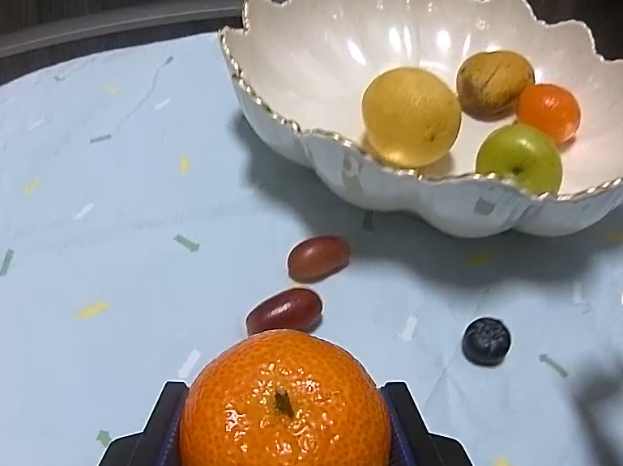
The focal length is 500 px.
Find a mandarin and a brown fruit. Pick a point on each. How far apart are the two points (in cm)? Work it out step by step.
Mandarin: at (283, 431), depth ~ 8.9 cm
Brown fruit: at (319, 256), depth ~ 23.1 cm
Gap in the image plane ~ 4.0 cm
Depth gap = 23.1 - 8.9 = 14.2 cm
Total distance = sqrt(gap in the image plane**2 + depth gap**2) = sqrt(4.0**2 + 14.2**2) = 14.8 cm
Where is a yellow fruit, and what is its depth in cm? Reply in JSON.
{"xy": [409, 106], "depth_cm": 24.1}
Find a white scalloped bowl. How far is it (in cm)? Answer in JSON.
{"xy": [305, 55], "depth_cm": 33.4}
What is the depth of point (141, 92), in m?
0.348
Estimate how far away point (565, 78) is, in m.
0.316
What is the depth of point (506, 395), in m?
0.193
